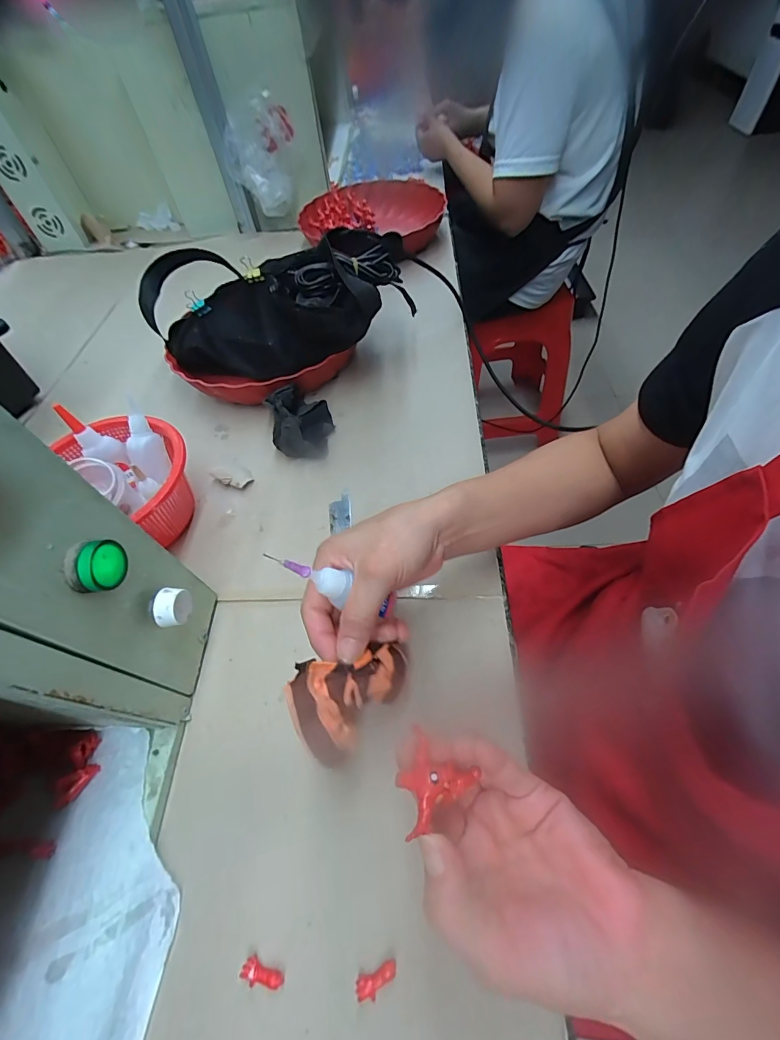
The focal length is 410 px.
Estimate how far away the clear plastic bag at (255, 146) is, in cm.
71.8
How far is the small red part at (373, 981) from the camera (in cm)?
22.3
